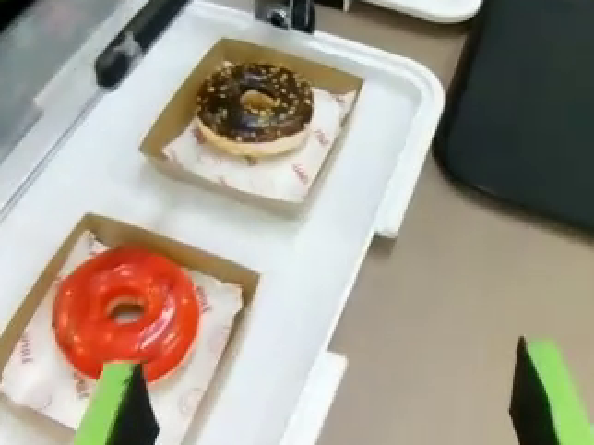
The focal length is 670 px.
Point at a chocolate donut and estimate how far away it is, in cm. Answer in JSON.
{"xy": [253, 106], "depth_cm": 53.1}
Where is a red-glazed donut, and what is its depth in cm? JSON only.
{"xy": [118, 277], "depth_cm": 41.6}
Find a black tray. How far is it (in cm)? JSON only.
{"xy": [578, 120], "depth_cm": 56.9}
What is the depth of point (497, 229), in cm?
49.4
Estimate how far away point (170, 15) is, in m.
0.324
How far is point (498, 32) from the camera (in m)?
0.642
